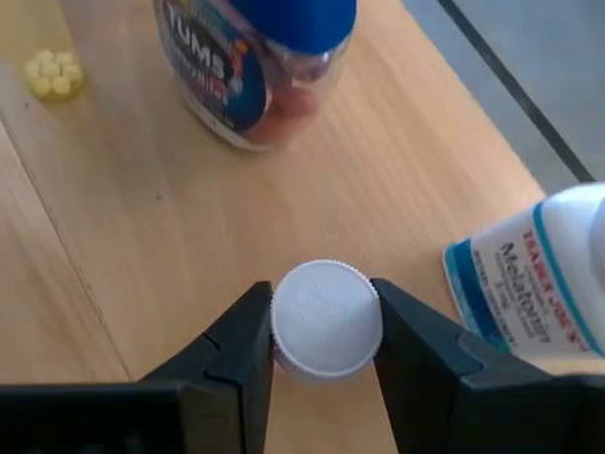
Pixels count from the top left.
which of the white cap at pixel [325, 318] and the jar at pixel [253, 63] does the camera see from farther away Looks like the jar.
Find the depth of the white bottle at pixel [580, 278]. Report lengths in mm. A rough figure will do. 114 mm.
Is the distance from the camera to the spot at [586, 260] smaller than the distance from the camera to the spot at [333, 193]? Yes
How far would I have to move to get from the spot at [277, 327] to the white bottle at pixel [580, 278] in a straight line? Report lengths in mm. A rough figure will do. Just about 85 mm.
Need the closer of the spot at [173, 302] and the spot at [277, 327] to the camera. I'd say the spot at [277, 327].
Guess how far the spot at [245, 343] is from the lens. Report lengths in mm. A rough figure will do. 70 mm or so.
